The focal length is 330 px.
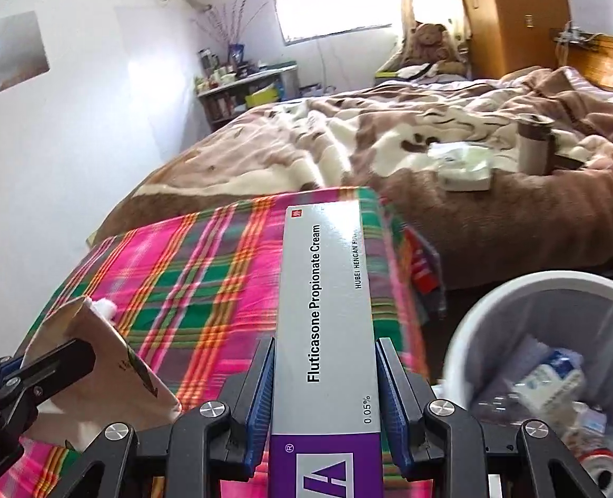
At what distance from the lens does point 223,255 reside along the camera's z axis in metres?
0.416

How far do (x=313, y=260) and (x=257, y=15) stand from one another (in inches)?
110.77

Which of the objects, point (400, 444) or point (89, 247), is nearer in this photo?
point (400, 444)

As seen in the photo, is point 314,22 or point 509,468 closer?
point 509,468

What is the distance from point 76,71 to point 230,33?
4.914 feet

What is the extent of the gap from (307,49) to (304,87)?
1.092 feet

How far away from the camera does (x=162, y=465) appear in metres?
0.059

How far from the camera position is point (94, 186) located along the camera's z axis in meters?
1.353

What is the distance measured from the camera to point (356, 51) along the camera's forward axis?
7.295 feet

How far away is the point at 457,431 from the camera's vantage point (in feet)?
0.201

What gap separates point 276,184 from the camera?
72.0 cm

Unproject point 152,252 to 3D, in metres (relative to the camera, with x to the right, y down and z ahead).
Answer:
(-0.243, 0.003, 0.473)

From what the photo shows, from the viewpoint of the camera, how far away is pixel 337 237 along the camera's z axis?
13.3 centimetres

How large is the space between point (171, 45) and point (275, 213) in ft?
7.280

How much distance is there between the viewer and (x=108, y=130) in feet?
4.689

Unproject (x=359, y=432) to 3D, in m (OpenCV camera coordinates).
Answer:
(0.015, 0.053, 0.082)

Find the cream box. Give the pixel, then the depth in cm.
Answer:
(324, 329), 10.7 cm

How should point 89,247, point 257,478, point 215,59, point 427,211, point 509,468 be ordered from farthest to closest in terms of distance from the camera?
point 215,59 > point 89,247 > point 427,211 > point 257,478 > point 509,468

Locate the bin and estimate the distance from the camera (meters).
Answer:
(466,340), 0.219 meters
